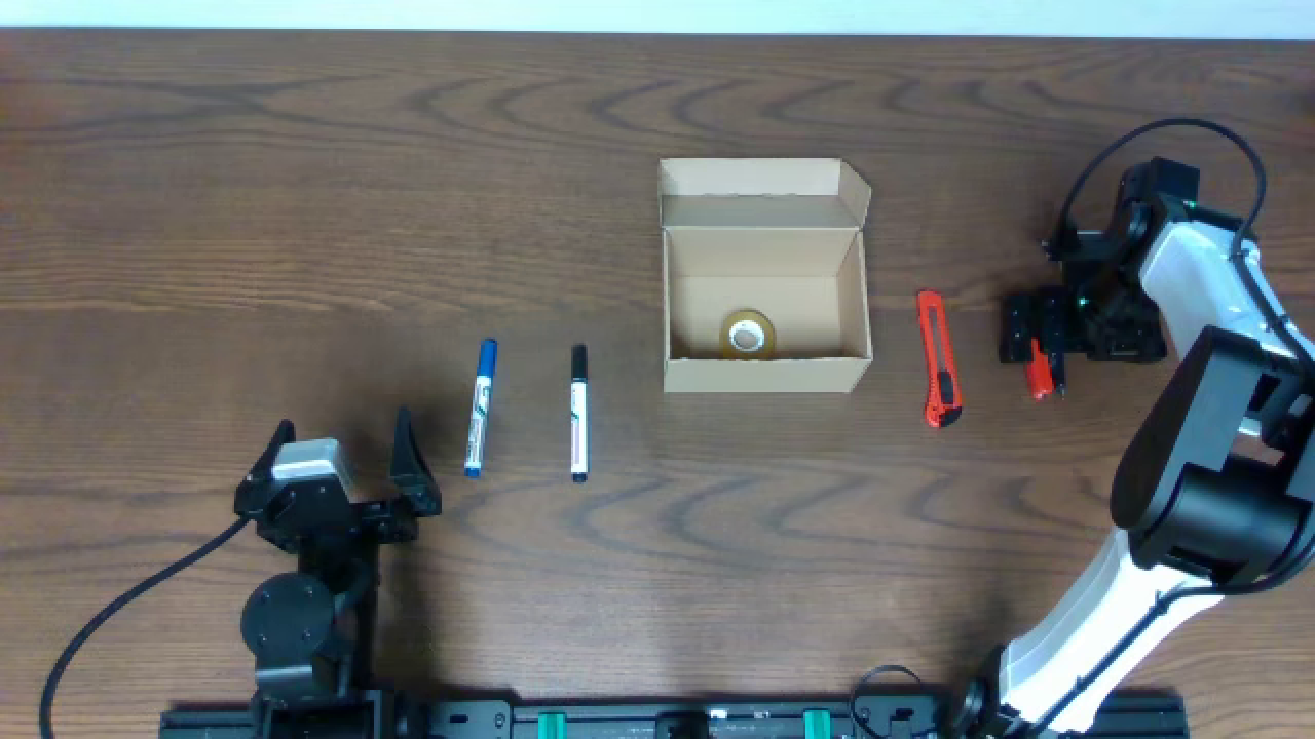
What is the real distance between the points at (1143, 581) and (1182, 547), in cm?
3.9
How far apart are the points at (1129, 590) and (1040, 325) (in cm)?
34.1
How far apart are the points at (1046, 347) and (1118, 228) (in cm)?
16.0
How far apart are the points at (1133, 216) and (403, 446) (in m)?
0.572
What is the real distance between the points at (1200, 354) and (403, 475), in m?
0.523
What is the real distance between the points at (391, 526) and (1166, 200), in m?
0.622
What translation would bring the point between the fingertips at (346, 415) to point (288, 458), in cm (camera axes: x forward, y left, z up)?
-0.6, 4.4, -3.4
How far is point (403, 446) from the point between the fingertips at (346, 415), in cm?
7.3
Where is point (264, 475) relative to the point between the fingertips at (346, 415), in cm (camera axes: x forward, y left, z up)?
-5.2, 4.4, -4.2
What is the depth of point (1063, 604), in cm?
64.5
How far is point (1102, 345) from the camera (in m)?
0.841
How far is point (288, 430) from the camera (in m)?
0.746
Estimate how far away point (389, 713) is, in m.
0.657
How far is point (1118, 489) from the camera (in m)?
0.564
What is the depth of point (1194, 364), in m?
0.518
